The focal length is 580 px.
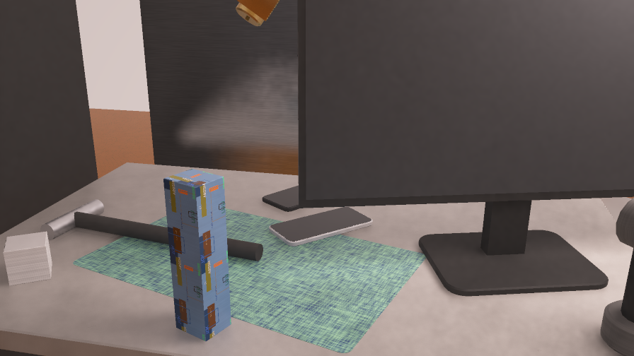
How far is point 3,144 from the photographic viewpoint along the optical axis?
100.1 cm

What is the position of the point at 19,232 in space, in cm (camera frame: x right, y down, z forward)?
(-46.5, 8.5, 90.5)

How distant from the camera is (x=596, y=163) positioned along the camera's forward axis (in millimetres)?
774

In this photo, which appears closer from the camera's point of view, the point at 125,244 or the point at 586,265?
the point at 586,265

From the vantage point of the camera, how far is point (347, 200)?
0.76 m

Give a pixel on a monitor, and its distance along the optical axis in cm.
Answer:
[470, 123], 73.7 cm

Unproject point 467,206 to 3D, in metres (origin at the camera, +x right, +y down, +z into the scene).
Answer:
(0.264, 0.050, 1.016)

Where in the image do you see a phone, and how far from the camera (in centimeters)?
(320, 226), 91.0 centimeters

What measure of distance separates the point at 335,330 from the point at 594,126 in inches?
16.92

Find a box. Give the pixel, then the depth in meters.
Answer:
(198, 252), 0.601 meters

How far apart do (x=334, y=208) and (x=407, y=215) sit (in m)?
0.13

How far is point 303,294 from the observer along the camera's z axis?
0.73m

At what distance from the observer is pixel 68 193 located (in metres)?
1.19

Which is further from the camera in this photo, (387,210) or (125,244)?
(387,210)

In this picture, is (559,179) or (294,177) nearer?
(559,179)

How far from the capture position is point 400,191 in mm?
758

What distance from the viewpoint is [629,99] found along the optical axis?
0.75m

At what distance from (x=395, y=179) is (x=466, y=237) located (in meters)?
0.19

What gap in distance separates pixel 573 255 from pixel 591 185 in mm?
105

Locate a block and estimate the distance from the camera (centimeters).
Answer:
[27, 258], 74.5 centimeters

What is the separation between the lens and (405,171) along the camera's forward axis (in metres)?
0.75
